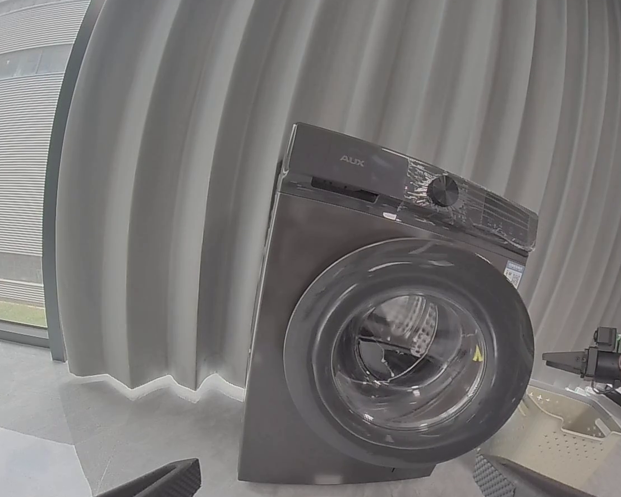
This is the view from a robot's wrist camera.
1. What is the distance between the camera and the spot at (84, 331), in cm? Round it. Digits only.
83
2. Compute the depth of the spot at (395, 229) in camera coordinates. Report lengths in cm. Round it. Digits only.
53
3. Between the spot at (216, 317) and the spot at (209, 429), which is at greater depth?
spot at (216, 317)
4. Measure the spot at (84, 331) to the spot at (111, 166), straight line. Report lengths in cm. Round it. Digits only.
54
